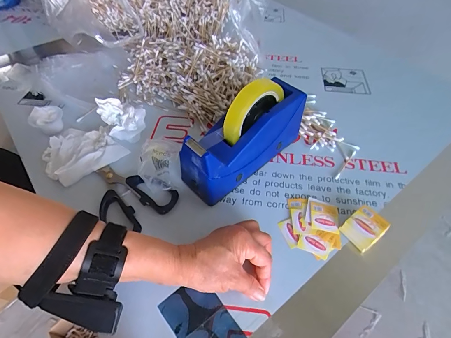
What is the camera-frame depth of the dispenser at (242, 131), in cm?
39.9
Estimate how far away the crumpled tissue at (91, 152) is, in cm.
44.3
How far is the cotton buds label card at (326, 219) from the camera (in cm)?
38.5
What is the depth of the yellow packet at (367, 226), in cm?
36.5
